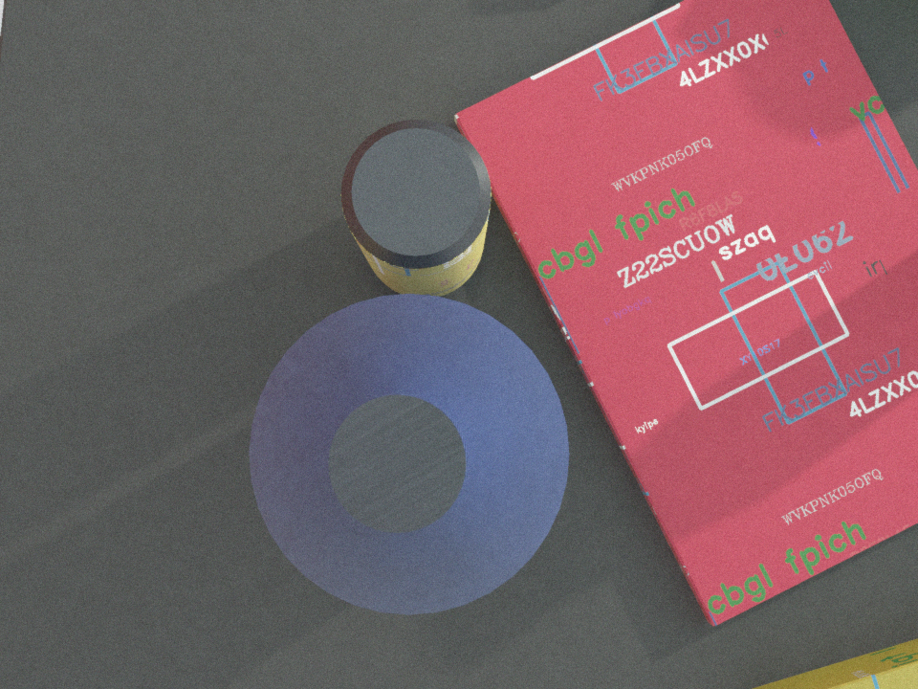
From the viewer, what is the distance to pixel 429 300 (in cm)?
37.5

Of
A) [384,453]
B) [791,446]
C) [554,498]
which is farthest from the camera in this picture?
[791,446]

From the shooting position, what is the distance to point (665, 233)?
600mm

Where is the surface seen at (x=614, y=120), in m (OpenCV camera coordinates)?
(0.068, -0.099, 0.603)

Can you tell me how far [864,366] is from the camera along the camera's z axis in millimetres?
597

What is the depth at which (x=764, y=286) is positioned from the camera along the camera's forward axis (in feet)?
1.965

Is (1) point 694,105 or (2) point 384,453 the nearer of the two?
(2) point 384,453

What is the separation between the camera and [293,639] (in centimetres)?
60.4

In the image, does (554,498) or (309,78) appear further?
(309,78)

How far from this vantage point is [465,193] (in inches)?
18.86

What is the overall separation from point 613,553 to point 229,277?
0.210 meters

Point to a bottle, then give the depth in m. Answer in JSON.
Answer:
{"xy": [408, 454], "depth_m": 0.298}

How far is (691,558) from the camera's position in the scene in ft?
1.946

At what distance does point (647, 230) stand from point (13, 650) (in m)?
0.335

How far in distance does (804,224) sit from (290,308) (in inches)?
9.06

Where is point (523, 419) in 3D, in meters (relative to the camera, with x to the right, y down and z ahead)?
(0.017, 0.019, 0.354)

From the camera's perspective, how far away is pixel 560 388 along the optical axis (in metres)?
0.610

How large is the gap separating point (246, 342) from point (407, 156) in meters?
0.165
